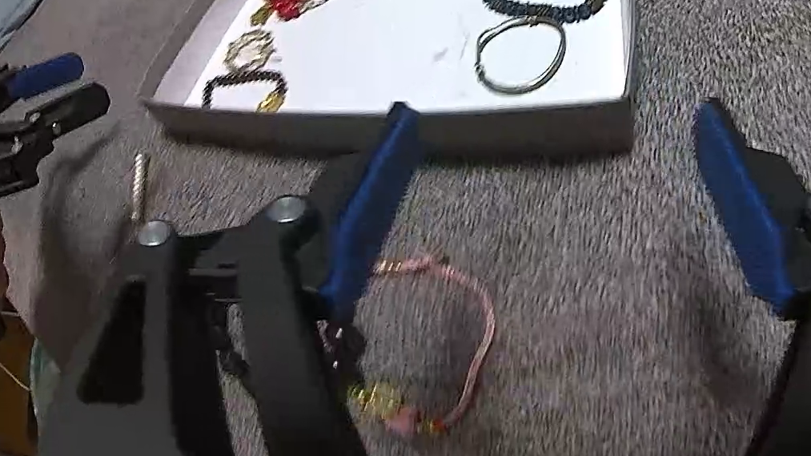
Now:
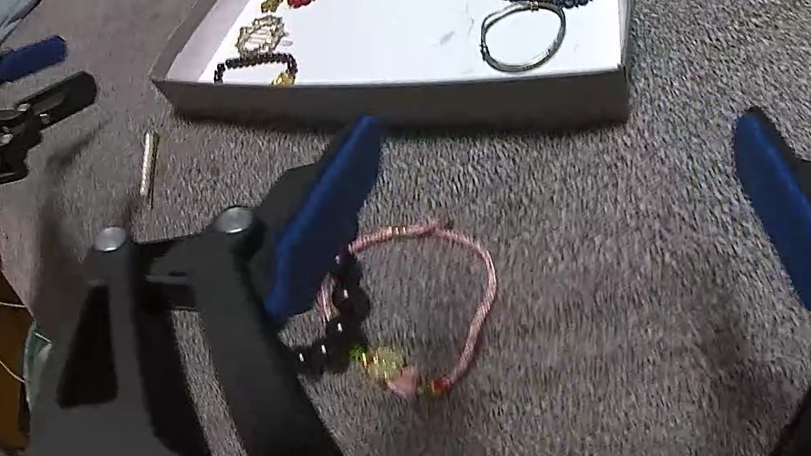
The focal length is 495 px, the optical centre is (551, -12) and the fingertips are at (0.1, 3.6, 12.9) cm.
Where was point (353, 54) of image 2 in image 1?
[345, 71]
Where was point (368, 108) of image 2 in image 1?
[363, 132]
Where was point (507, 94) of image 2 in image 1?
[505, 117]
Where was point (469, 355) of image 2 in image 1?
[468, 395]
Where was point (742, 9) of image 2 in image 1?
[753, 23]
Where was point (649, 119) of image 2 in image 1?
[656, 146]
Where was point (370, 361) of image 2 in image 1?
[367, 398]
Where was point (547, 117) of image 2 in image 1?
[548, 143]
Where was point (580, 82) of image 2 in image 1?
[581, 106]
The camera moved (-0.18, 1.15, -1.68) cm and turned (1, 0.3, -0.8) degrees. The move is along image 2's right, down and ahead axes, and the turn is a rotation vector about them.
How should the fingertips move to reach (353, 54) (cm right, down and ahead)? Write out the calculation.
Match in image 1: (345, 71)
Lens distortion: too large to triangulate
Depth ≈ 27.4 cm
Right of the camera ≈ -11.7 cm
Down from the camera ≈ 3.9 cm
Offset = (right, down, depth) − fingertips = (-11.7, 3.9, 27.4) − (0.1, 3.6, 12.9) = (-11.8, 0.3, 14.5) cm
Between the fingers? no
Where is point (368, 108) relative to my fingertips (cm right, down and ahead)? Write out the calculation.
Match in image 1: (363, 132)
Lens distortion: too large to triangulate
Depth ≈ 21.3 cm
Right of the camera ≈ -8.5 cm
Down from the camera ≈ 5.6 cm
Offset = (right, down, depth) − fingertips = (-8.5, 5.6, 21.3) − (0.1, 3.6, 12.9) = (-8.6, 2.0, 8.4) cm
Between the fingers? no
